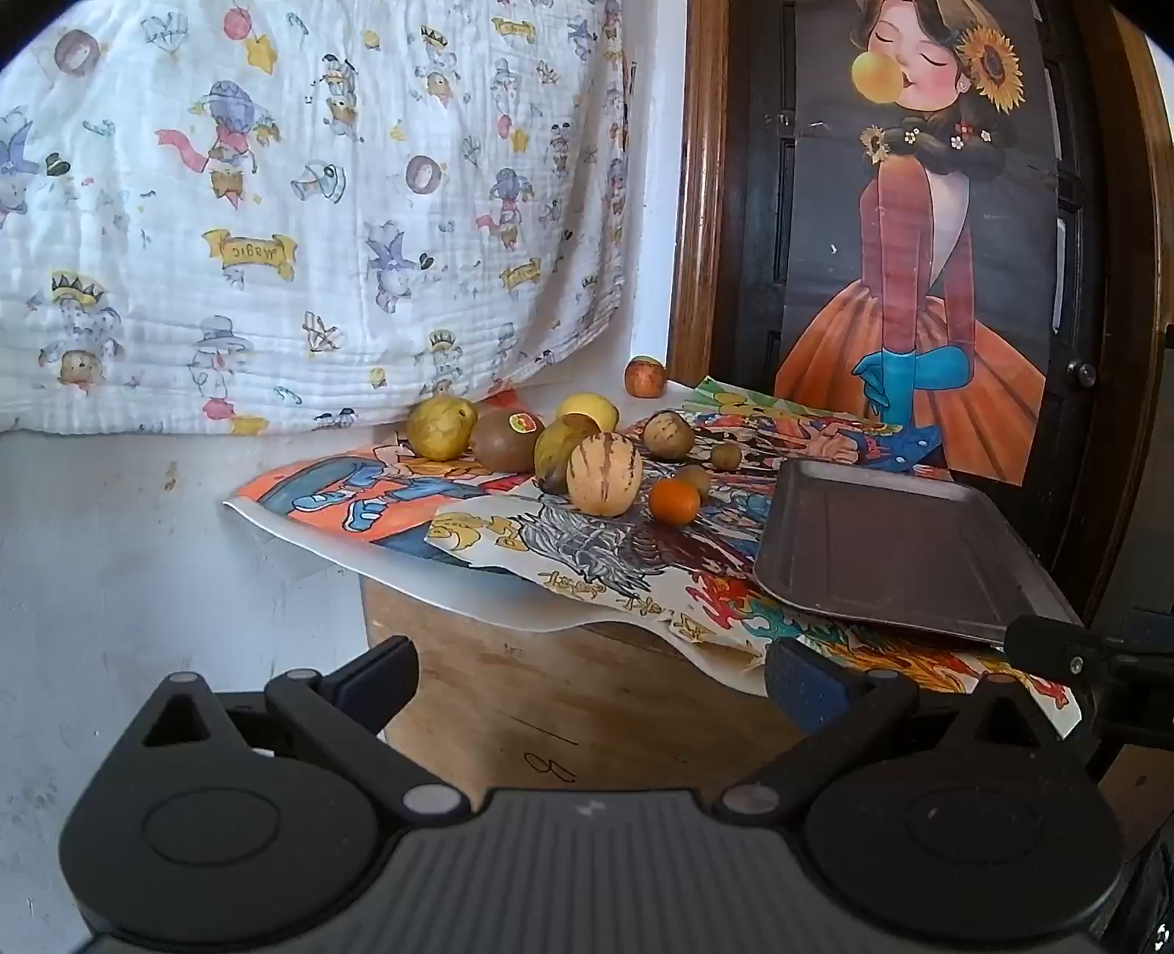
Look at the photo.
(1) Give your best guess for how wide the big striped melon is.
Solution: 1.8 inches.
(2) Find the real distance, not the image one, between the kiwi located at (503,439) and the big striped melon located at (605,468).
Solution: 4.1 inches.
